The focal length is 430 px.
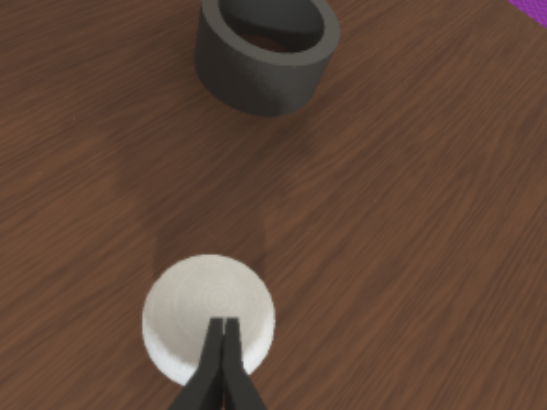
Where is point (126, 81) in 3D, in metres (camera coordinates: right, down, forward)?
(-0.104, -0.086, 0.305)

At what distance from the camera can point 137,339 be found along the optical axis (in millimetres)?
219

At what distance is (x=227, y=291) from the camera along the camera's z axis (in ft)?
0.59

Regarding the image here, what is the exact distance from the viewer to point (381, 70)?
38.6 cm

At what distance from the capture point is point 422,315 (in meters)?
0.27

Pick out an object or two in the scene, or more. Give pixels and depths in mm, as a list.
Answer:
- ball (192, 309): 174 mm

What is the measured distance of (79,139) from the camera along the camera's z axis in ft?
0.89

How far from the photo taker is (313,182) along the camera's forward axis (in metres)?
0.30

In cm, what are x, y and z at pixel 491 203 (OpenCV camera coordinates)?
(16.7, 0.0, 33.9)

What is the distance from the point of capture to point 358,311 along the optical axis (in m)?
0.26

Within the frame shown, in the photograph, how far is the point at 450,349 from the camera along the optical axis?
0.27 m
